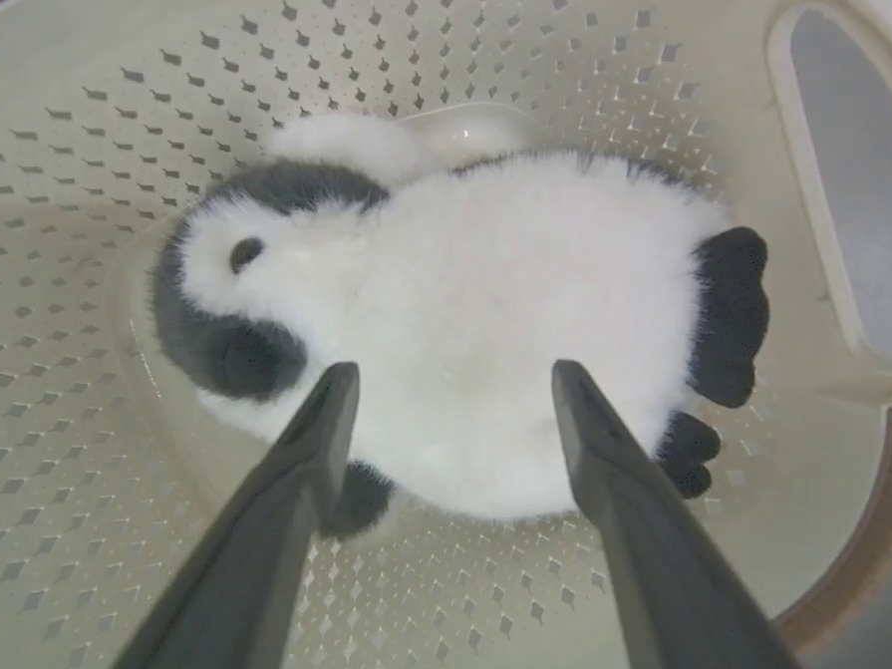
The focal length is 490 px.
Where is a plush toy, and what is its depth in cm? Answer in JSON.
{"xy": [470, 309], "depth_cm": 14.4}
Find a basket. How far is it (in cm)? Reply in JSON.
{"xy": [13, 300], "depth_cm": 18.7}
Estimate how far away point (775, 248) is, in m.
0.149
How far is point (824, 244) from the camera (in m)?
0.135
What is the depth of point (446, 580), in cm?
20.8
